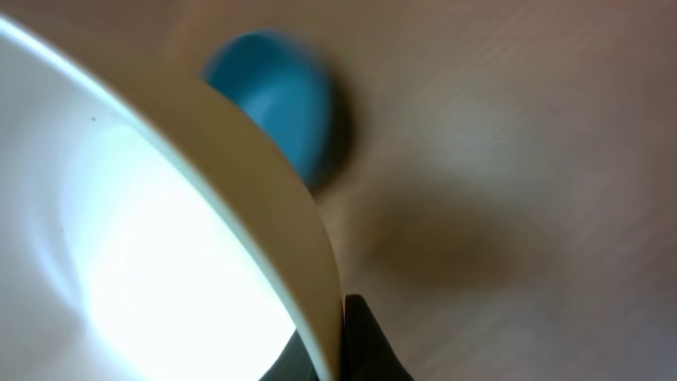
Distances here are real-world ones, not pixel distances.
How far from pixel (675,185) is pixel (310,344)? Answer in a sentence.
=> I get 8.1 in.
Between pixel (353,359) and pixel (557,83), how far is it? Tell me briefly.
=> Close to 8.1 in.
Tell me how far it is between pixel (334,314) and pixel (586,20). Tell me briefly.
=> ~8.6 in
